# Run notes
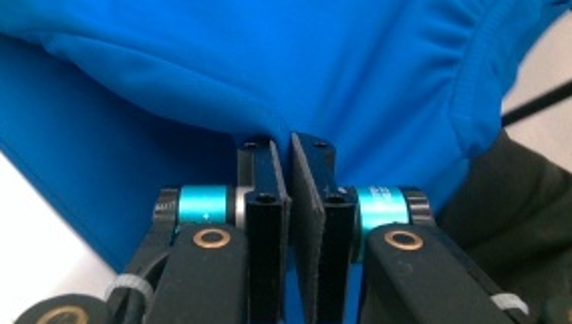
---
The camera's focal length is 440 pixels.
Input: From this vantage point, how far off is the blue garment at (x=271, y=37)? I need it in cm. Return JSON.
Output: {"answer_cm": 17.8}
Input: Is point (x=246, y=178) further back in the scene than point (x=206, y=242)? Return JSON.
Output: {"answer": true}
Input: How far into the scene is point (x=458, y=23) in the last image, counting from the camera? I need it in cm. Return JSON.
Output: {"answer_cm": 21.5}
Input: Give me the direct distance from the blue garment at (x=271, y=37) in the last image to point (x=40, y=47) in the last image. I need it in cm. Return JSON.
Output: {"answer_cm": 8.8}
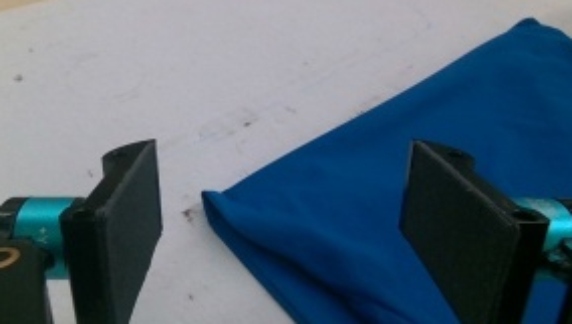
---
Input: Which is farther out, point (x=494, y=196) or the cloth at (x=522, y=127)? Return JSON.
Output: {"answer": "cloth at (x=522, y=127)"}
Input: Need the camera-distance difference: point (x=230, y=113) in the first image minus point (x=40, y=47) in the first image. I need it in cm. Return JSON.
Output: {"answer_cm": -3.1}
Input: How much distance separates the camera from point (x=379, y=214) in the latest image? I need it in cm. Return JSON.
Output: {"answer_cm": 22.8}
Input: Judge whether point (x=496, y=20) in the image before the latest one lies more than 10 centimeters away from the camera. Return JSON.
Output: {"answer": true}
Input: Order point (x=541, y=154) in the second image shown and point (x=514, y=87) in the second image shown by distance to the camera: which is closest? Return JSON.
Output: {"answer": "point (x=541, y=154) in the second image shown"}
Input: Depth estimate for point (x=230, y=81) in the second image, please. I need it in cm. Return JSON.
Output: {"answer_cm": 29.4}
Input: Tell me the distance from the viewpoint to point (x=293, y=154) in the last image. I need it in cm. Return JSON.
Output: {"answer_cm": 24.9}
